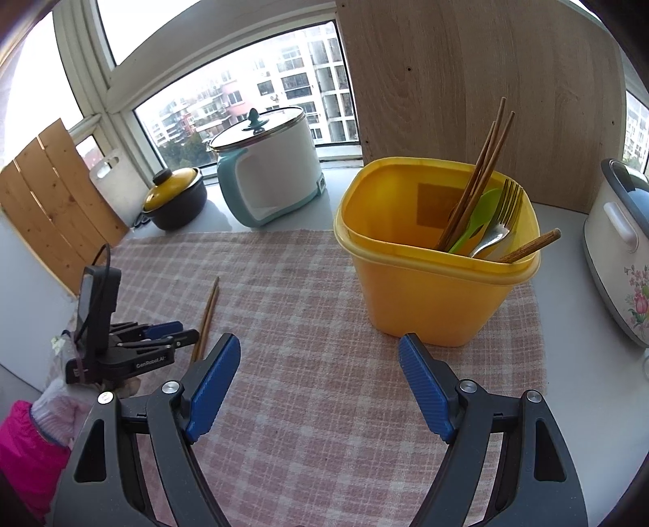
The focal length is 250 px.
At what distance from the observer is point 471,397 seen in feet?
0.21

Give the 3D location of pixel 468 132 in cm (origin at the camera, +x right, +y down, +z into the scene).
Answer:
(22.7, -20.9, 28.9)

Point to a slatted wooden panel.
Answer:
(52, 202)

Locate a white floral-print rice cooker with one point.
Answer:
(616,259)

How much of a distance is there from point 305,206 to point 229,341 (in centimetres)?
34.3

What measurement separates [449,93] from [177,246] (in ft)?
1.79

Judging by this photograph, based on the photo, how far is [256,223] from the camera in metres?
0.38

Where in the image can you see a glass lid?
(270, 124)

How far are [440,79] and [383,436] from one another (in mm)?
443

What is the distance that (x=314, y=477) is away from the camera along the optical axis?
0.544ft

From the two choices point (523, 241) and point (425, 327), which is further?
point (425, 327)

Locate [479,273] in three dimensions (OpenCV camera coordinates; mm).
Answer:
(84, 2, 112)

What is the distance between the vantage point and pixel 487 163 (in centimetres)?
15.4

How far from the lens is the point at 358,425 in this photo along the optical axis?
0.19 metres

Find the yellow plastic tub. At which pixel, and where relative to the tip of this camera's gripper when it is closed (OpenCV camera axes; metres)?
[437,275], offset (0.064, -0.033, -0.002)

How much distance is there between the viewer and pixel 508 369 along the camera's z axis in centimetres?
18.1

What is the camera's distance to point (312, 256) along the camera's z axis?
33.6 cm

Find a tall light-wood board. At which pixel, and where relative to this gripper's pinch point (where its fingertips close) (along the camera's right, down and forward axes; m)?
(466, 88), offset (0.211, -0.299, 0.114)

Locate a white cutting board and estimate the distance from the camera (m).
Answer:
(117, 183), 0.520 m

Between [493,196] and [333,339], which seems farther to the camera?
[333,339]

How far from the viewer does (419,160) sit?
0.19 metres

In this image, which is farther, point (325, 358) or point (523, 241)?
point (325, 358)

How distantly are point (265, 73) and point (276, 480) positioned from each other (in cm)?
66.3
